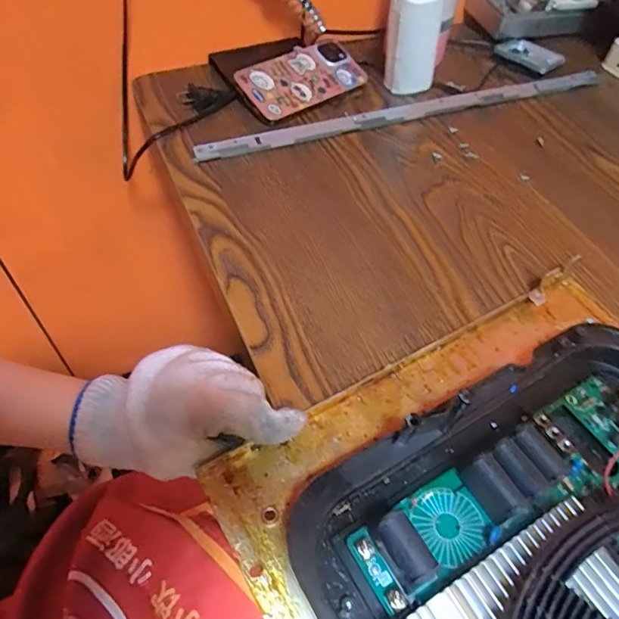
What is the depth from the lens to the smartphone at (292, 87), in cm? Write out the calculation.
Edges: (246, 99), (351, 55)
Actual span across the view ≈ 12.1 cm
Span in the image = √((351 - 246)² + (99 - 55)²) = 114 px
Focal length ≈ 500 px
Depth = focal length · actual span / span in the image = 500 · 12.1 / 114 = 53.1 cm
